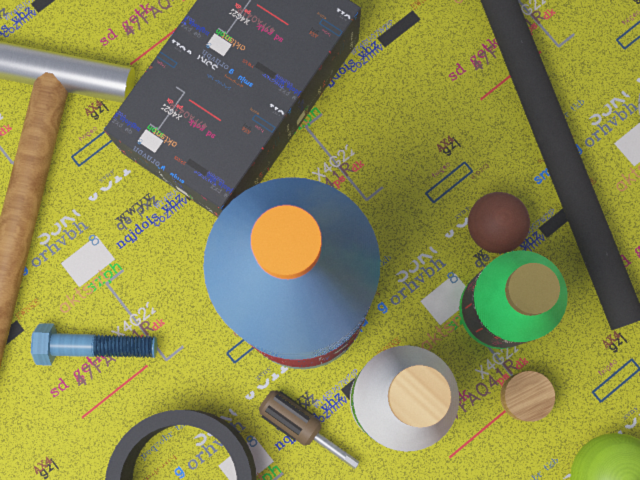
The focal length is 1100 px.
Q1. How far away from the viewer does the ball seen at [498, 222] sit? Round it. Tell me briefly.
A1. I'd estimate 29 inches.

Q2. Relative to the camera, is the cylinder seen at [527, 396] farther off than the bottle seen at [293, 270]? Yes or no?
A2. yes

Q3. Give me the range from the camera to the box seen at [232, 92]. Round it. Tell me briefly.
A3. Depth: 29 inches.

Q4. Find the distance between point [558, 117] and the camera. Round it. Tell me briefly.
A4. That's 30 inches.

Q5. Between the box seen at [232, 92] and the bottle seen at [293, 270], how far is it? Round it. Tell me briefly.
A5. Approximately 11 inches.

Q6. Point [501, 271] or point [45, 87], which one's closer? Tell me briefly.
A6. The closer one is point [501, 271].

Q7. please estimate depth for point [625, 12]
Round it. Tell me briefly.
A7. Maybe 32 inches.

